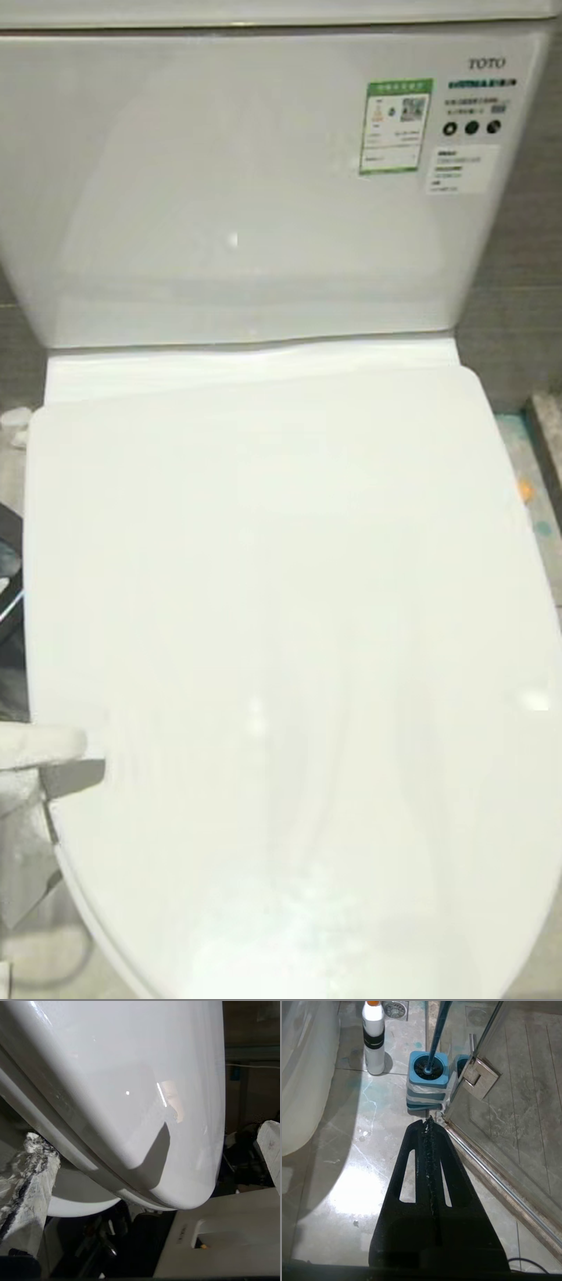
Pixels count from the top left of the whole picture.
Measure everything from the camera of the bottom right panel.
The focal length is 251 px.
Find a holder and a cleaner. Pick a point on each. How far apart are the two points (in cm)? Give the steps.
Holder: at (427, 1079), depth ≈ 63.8 cm
Cleaner: at (374, 1040), depth ≈ 66.3 cm
Difference across the image ≈ 17.4 cm
Depth difference = 66.3 − 63.8 = 2.5 cm
Distance = √(difference across the image² + depth difference²) = √(17.4² + 2.5²) = 17.6 cm
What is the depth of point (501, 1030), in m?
0.39
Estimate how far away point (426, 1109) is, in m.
0.75
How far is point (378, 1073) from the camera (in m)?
0.81
